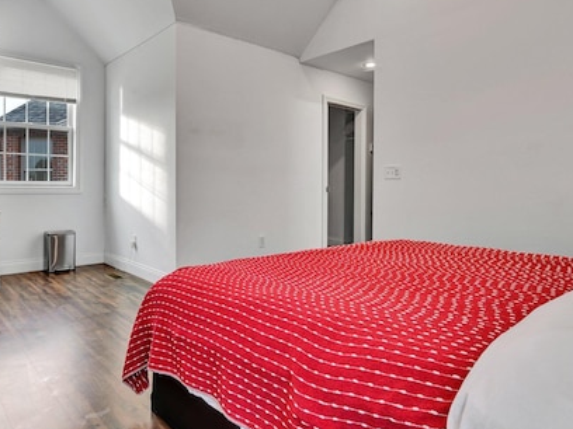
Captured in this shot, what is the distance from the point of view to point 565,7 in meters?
2.78

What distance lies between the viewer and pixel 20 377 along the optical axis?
2.14 meters

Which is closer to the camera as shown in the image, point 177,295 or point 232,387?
point 232,387

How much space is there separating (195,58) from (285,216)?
73.7 inches

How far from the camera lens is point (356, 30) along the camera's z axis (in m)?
4.00

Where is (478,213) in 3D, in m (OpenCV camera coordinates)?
(1.44, -0.01, 3.23)

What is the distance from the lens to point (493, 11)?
309 centimetres

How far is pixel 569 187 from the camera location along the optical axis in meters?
2.83

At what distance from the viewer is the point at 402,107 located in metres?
3.63

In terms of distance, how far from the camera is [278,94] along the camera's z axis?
4.46 meters

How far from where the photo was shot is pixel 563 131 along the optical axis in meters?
2.82

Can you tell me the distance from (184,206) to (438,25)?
8.71 feet

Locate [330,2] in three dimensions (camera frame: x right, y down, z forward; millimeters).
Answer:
(439, -2137, 4108)

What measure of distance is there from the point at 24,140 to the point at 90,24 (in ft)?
4.98

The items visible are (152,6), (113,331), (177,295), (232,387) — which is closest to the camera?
(232,387)

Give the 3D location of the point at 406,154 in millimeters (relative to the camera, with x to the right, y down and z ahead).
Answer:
(1024, -519, 3625)

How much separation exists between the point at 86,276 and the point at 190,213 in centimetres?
147

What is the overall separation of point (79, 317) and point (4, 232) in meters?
2.13

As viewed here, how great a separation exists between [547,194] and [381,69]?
1700mm

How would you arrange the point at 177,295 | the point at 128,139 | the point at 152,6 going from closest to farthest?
1. the point at 177,295
2. the point at 152,6
3. the point at 128,139

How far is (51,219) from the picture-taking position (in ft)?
15.6

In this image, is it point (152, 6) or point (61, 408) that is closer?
point (61, 408)

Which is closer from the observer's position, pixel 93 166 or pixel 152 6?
pixel 152 6
